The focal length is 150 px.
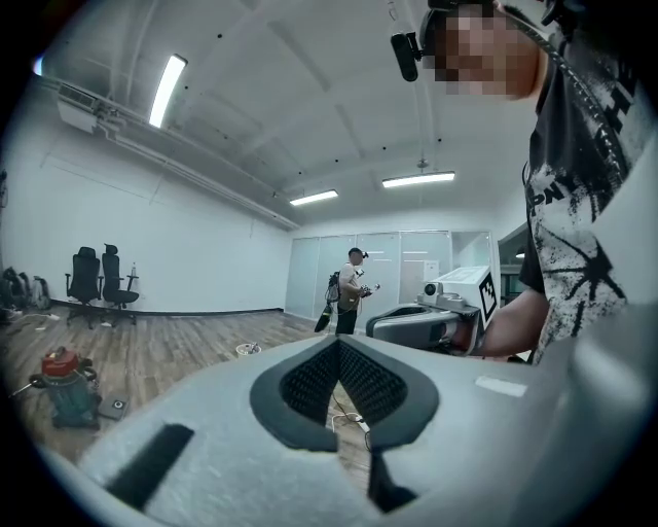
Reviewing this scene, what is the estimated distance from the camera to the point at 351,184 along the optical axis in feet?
12.105

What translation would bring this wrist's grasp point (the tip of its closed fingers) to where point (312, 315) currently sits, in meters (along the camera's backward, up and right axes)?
(-3.989, -1.484, -0.602)

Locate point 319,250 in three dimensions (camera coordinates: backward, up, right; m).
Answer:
(-4.339, 0.257, -0.406)

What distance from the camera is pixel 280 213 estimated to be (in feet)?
14.495

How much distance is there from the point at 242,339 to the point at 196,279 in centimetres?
169.6

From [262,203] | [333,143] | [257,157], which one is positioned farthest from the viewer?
[262,203]

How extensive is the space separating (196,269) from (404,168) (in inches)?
193.10

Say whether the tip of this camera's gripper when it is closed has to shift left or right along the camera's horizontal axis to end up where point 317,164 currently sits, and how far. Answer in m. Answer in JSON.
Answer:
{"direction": "left", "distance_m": 0.389}

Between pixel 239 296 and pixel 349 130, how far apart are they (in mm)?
4375

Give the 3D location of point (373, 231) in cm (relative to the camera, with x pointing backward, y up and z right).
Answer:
(-368.2, 70.0, 97.8)

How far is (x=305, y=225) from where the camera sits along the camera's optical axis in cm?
475.8

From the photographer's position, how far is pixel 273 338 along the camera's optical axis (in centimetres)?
255.4

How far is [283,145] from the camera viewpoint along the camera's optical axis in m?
2.745

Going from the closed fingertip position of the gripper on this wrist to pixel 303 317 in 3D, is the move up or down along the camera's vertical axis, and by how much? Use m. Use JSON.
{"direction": "down", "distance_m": 1.599}

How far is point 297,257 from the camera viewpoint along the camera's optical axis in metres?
4.692

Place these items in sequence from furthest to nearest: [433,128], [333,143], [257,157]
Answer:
1. [257,157]
2. [333,143]
3. [433,128]

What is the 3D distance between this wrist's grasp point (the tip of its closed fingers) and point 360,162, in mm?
3561

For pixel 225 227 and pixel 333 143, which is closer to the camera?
pixel 333 143

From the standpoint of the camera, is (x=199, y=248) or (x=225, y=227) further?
(x=225, y=227)

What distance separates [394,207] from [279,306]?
435.8cm

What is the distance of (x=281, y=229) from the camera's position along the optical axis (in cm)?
476.4

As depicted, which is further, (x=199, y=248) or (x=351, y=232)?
(x=351, y=232)

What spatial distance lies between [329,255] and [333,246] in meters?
0.273

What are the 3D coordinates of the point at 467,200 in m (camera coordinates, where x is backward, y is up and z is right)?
(-2.689, 1.324, 2.969)

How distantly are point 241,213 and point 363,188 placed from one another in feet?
10.590

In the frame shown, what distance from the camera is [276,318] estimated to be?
3775 millimetres

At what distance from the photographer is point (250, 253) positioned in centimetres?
382.8
